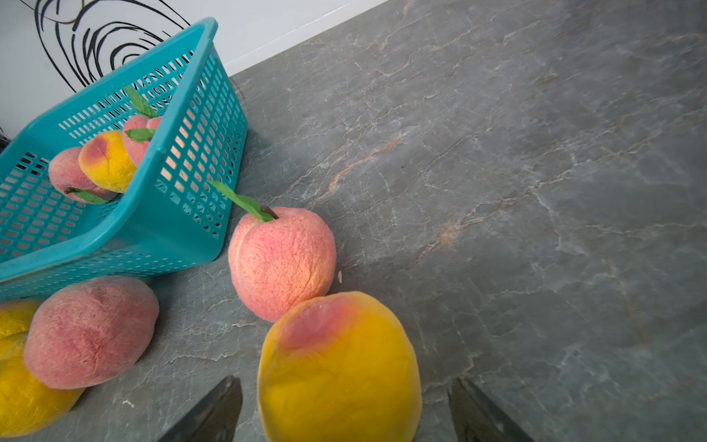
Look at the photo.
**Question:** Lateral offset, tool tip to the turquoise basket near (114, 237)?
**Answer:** Close to 14.2 centimetres left.

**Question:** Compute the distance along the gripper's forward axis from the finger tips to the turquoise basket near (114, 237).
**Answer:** Estimated 6.6 centimetres.

